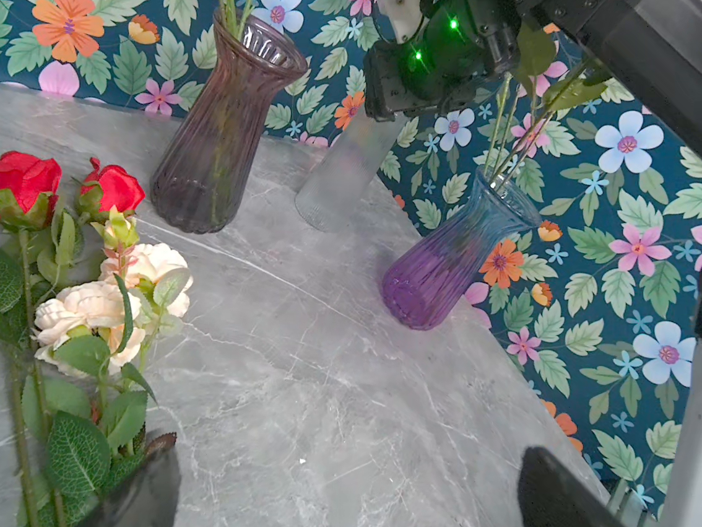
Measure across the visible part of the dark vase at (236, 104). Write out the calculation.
Actual size ≈ 22.8 cm
Edge pixels: (186, 231), (268, 25)
Size in pixels = √((268 − 186)² + (231 − 25)²) = 222 px
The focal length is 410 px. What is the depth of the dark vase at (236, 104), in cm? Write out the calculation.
Depth = focal length × actual size / size in pixels = 410 × 22.8 / 222 = 42.1 cm
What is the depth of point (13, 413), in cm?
28.2
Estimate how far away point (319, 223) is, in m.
0.637
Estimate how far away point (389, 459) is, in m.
0.432
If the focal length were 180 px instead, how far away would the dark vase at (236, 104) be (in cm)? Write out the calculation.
Depth = focal length × actual size / size in pixels = 180 × 22.8 / 222 = 18.5 cm
